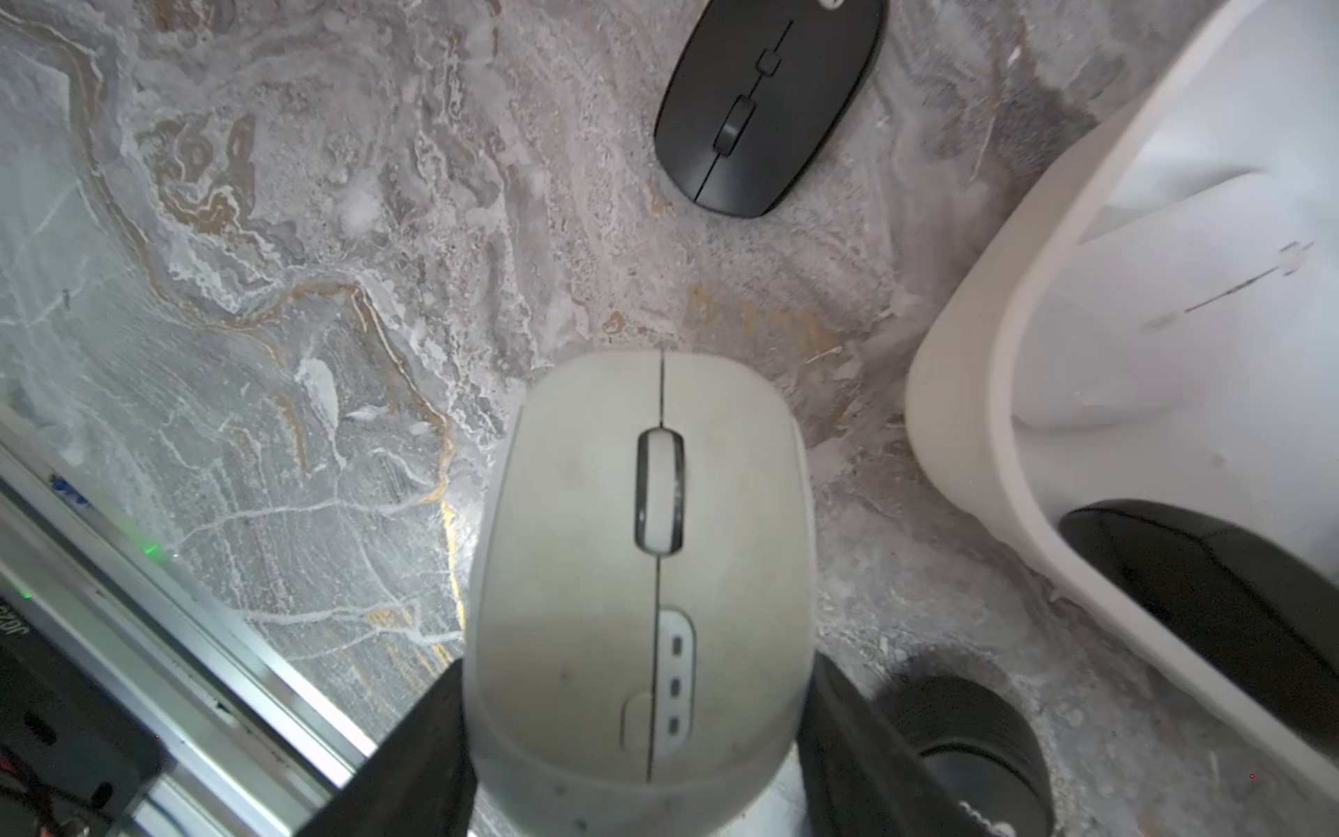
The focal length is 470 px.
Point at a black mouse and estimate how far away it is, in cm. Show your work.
Pixel: (778, 59)
Opposite edges: (686, 46), (835, 124)
Span in the image = sqrt((835 - 686)**2 + (124 - 46)**2) = 168 px
True span ~ 6.0 cm
Depth = focal length * true span / span in the image = 470 * 6.0 / 168 = 16.8 cm
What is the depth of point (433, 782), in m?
0.070
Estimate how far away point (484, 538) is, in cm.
7.5
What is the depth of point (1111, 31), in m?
0.180
